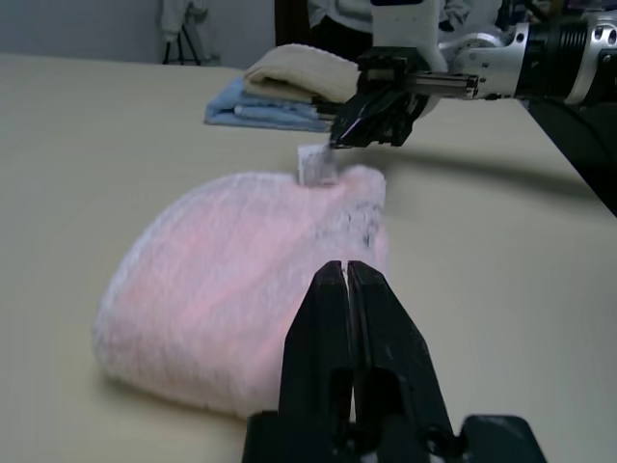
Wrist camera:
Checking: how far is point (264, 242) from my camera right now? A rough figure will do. That's 17 centimeters.
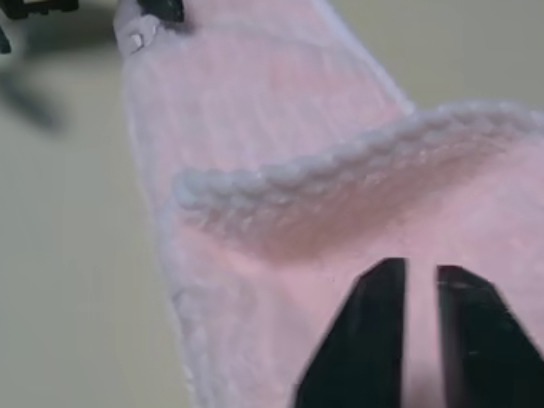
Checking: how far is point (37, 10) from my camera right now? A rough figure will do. That's 33 centimeters.
